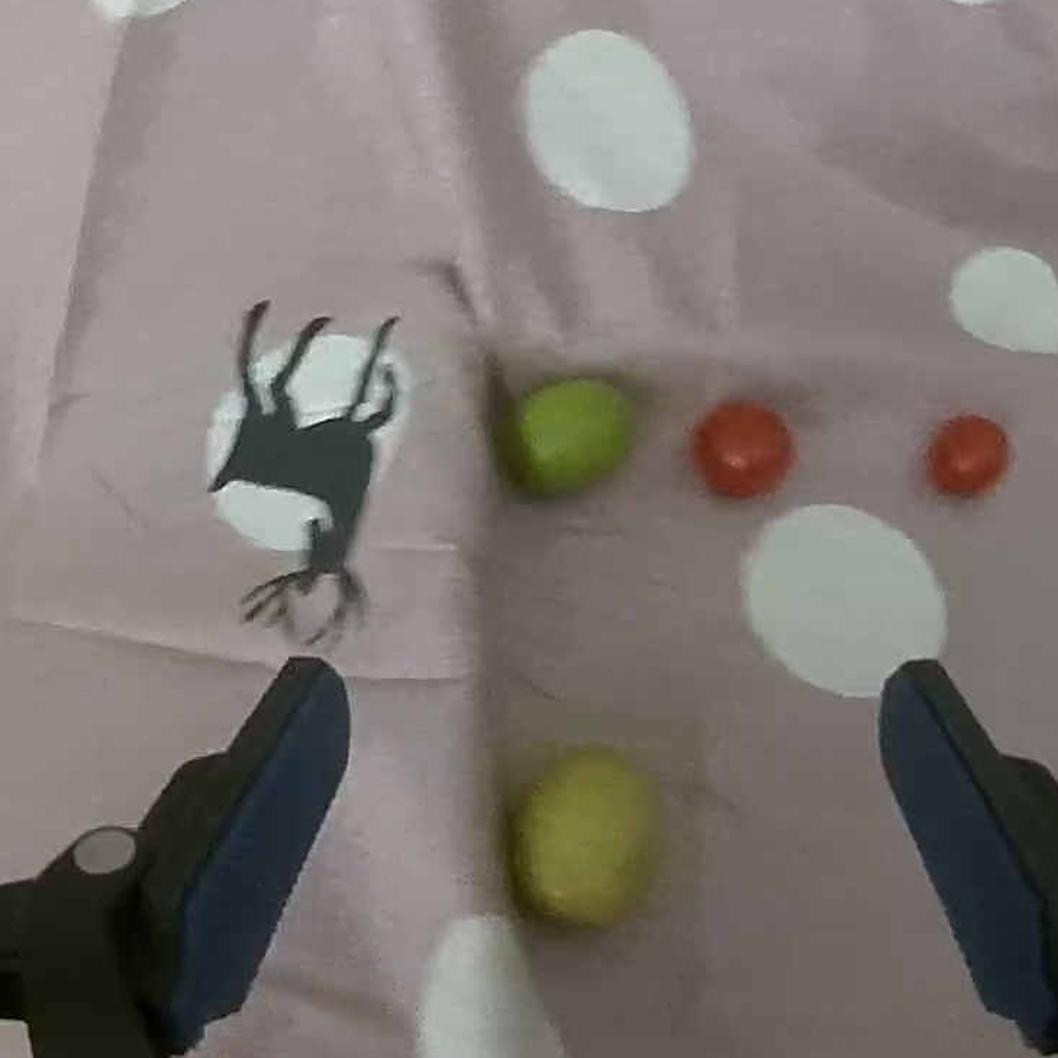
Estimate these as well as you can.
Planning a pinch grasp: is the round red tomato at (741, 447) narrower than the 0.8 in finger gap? No.
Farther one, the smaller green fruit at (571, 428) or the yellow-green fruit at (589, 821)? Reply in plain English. That would be the smaller green fruit.
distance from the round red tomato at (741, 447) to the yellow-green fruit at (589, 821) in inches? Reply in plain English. 5.2 in or so.
